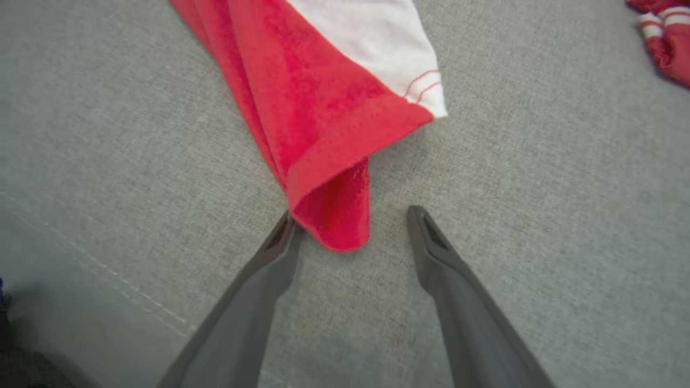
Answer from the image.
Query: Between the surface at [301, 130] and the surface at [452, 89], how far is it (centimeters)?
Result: 7.0
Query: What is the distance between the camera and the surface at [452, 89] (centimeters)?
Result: 11.7
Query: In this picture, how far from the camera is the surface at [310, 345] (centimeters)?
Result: 9.2
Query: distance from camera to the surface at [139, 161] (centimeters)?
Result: 10.9
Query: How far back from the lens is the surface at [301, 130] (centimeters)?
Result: 10.3
